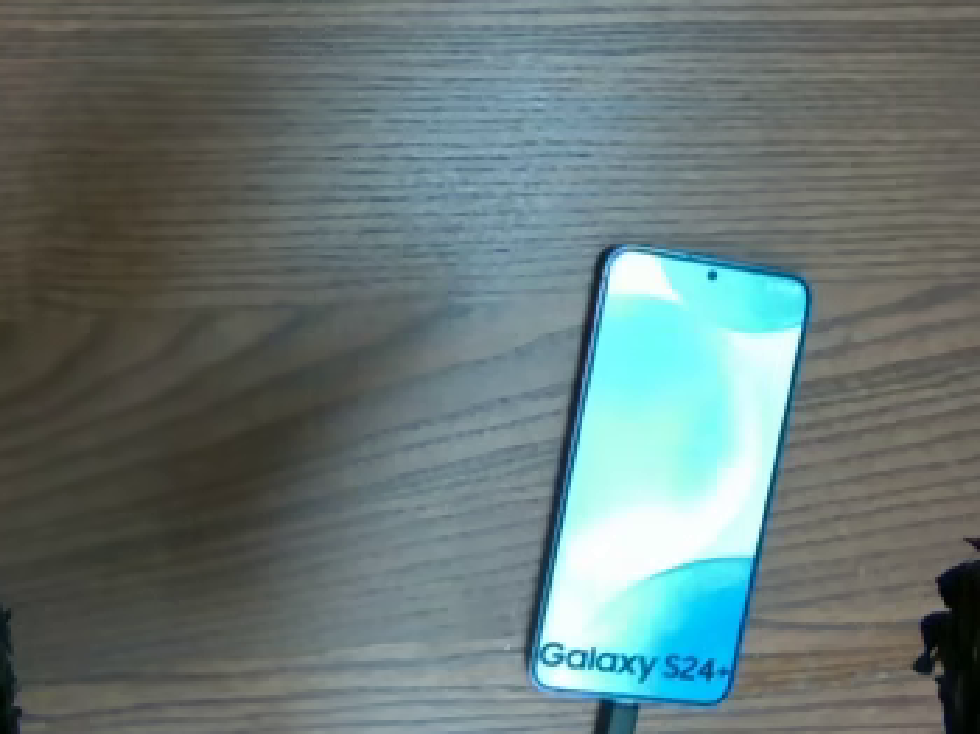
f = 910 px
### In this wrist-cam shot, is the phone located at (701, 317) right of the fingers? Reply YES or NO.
YES

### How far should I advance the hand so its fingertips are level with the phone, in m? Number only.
0.205

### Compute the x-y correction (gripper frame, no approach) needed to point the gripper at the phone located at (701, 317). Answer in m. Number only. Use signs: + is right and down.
0.086, 0.069

